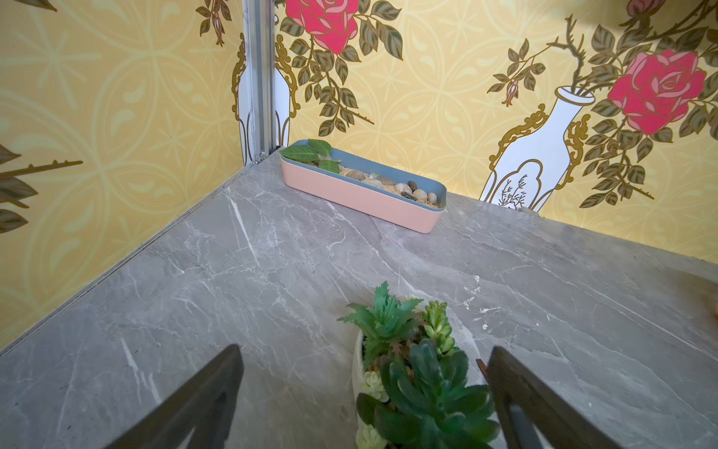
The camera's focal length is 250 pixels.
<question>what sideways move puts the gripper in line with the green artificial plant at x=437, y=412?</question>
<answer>1.5 inches right.</answer>
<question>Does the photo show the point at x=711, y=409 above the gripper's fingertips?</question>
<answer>No.</answer>
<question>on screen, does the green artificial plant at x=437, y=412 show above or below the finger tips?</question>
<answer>Below.</answer>
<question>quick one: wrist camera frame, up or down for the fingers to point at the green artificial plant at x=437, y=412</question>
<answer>Down.</answer>
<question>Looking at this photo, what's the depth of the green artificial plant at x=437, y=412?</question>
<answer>About 4.8 inches.</answer>
